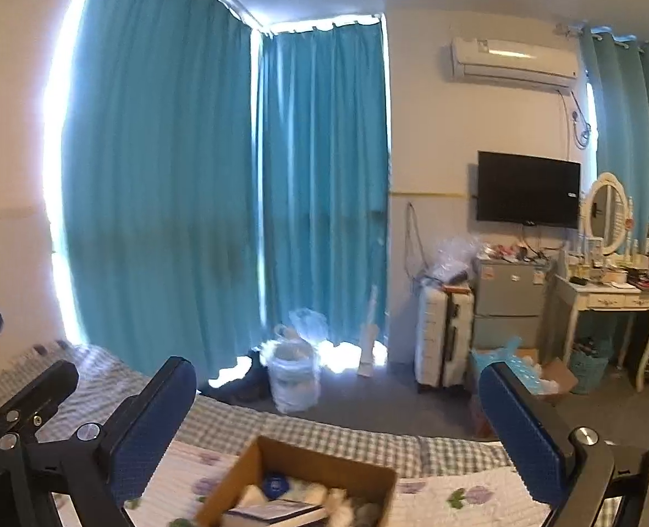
> For the log: distance between the spot at (389, 96) and the spot at (269, 14)? Measure in m.
1.06 m.
> Checking: how far is the spot at (340, 209) from my camera right now? Measure in m.
2.21 m.
> Next, the distance between the spot at (340, 209) and the spot at (482, 5). Measure in m.
1.74 m.
> Estimate depth: the spot at (578, 123). Measure in m.
1.60 m.
> Checking: how far is the spot at (394, 501) from my camera right now? Measure in m.
0.44 m.
> Please give distance of the spot at (576, 407) from the spot at (578, 123). Measure in m.
1.76 m.
> Now determine: the spot at (482, 5) or the spot at (269, 14), which is farther from the camera?
The spot at (269, 14).
